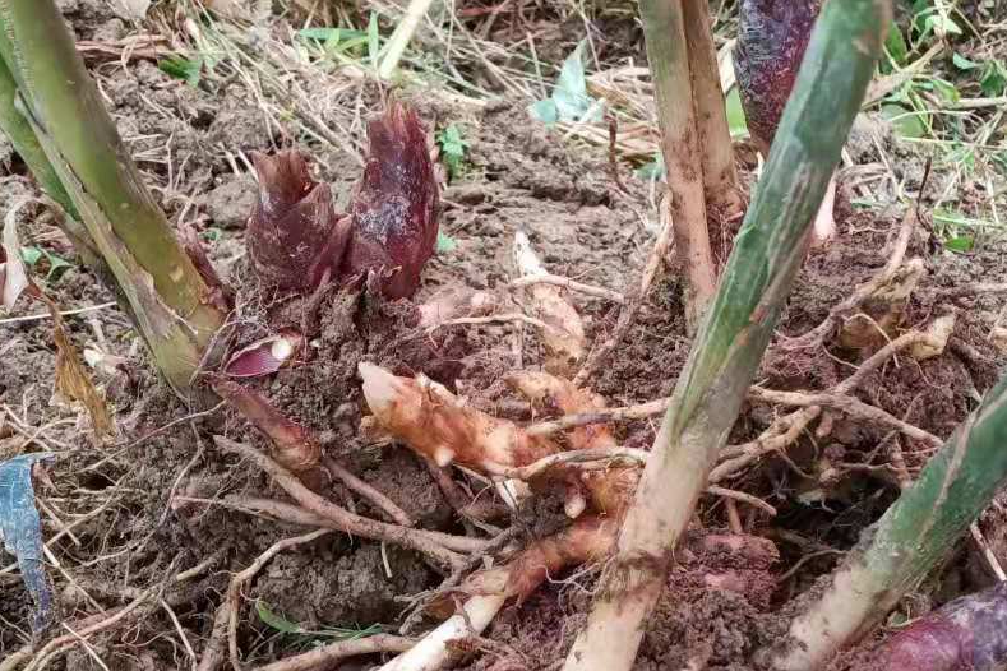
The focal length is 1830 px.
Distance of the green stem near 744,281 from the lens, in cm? 47.0 centimeters.
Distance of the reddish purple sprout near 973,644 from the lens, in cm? 53.6 centimeters.
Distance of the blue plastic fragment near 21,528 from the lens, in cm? 64.9 centimeters.
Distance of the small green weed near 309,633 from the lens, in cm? 62.7 centimeters.
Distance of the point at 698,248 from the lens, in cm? 60.4 centimeters.
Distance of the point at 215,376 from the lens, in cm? 60.0 centimeters.
